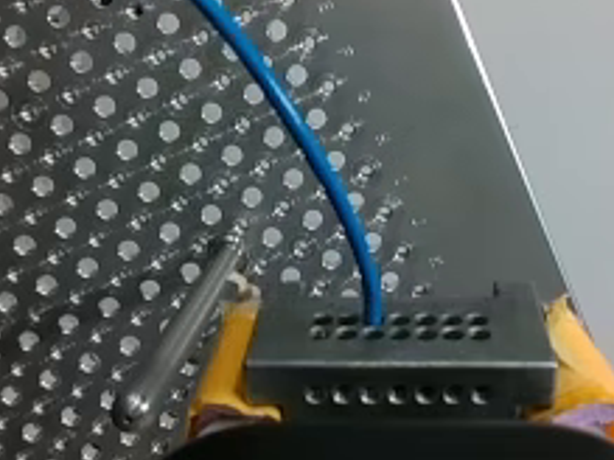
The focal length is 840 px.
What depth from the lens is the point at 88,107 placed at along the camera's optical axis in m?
0.37

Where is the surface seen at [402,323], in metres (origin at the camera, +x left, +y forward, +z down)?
(-0.013, 0.117, 0.013)

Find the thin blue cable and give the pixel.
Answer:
(276, 93)

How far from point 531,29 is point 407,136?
0.07m

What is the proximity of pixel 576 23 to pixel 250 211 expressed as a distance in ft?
0.54

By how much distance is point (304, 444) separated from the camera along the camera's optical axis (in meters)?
0.09

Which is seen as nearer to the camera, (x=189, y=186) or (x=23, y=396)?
(x=189, y=186)

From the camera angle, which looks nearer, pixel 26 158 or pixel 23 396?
pixel 26 158

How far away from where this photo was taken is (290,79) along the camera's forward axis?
1.172 ft

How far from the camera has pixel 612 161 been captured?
14.27 inches

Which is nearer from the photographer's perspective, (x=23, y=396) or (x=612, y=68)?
(x=612, y=68)

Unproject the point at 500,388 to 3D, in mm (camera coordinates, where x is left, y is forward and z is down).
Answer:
(-25, 107, 20)

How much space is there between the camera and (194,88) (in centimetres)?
36.3

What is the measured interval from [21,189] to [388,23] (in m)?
0.17

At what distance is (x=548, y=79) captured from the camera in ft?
1.17

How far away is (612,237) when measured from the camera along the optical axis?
14.54 inches

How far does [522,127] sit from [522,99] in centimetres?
1.2

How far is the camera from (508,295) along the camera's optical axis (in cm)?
12.0
